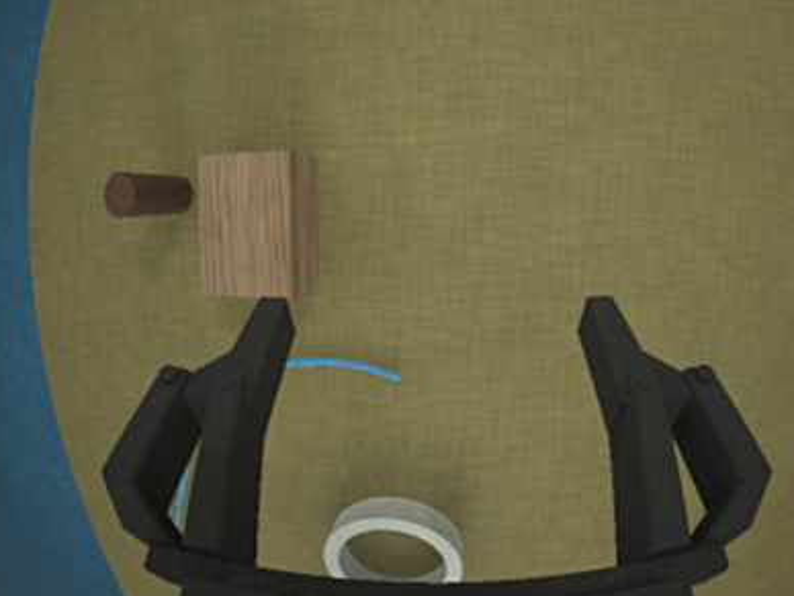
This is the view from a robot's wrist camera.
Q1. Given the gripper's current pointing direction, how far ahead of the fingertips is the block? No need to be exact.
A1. about 4 inches

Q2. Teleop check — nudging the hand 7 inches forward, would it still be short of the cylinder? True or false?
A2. false

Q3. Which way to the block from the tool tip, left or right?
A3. left

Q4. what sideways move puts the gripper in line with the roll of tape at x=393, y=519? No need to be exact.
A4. left 1 inch

